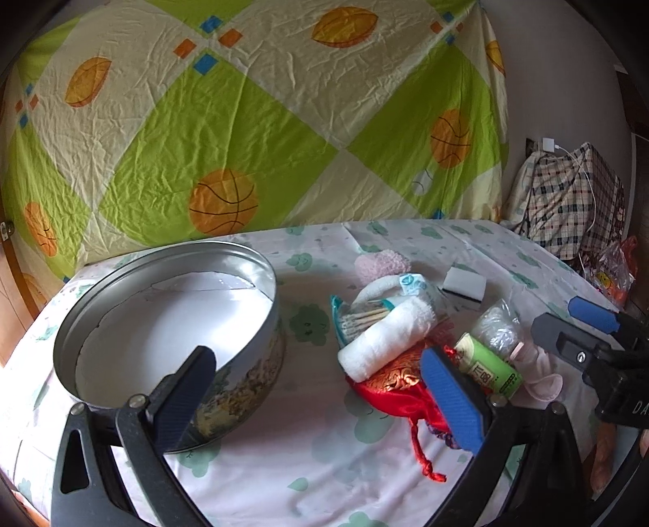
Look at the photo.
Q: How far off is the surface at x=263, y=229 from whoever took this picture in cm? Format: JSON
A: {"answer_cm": 53.0}
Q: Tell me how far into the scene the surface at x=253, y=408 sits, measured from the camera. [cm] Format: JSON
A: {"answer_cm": 17.6}
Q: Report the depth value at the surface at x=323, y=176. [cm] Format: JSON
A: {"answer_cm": 48.8}
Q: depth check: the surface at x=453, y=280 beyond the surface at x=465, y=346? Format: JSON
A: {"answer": true}
